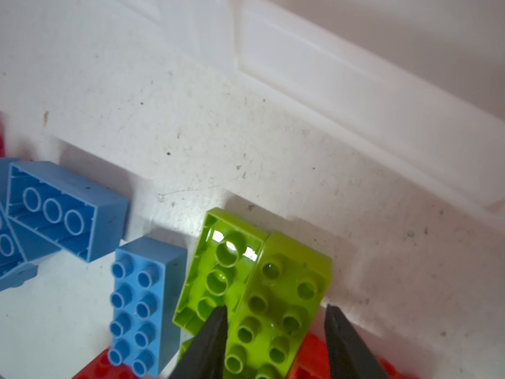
<question>Would a hand coming straight in from the left edge of the frame pass the lime green lego at (289, 279)'s horizontal position before reaching the blue lego at (148, 267)'s?
(A) yes
(B) no</question>
<answer>(B) no</answer>
<question>With the photo rotated by one half turn, is the lime green lego at (289, 279) to the right or left of the blue lego at (148, 267)?
(A) right
(B) left</question>
<answer>(B) left</answer>
